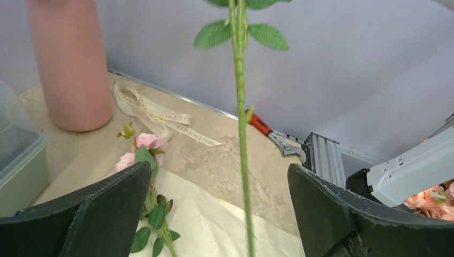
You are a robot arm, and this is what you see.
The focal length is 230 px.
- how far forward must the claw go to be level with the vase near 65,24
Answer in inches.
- 11.0 inches.
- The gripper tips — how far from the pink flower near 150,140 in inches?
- 13.4 inches.
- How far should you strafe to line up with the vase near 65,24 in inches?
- Left: 9.8 inches.
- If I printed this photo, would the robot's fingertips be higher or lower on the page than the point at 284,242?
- Higher.
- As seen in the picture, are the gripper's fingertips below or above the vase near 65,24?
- Below.
